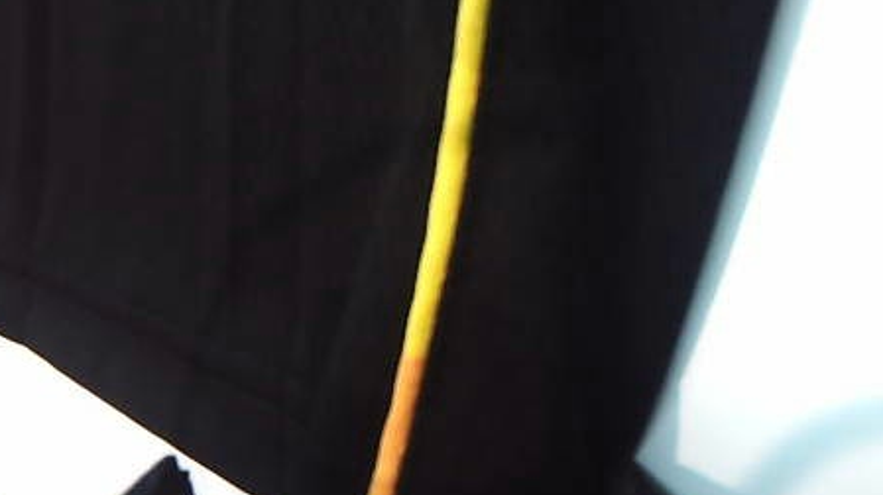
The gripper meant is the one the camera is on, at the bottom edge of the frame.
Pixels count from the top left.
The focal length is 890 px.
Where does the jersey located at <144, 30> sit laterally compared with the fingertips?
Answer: 5.9 cm to the left
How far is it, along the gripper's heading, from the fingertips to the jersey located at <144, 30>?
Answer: around 9.4 cm
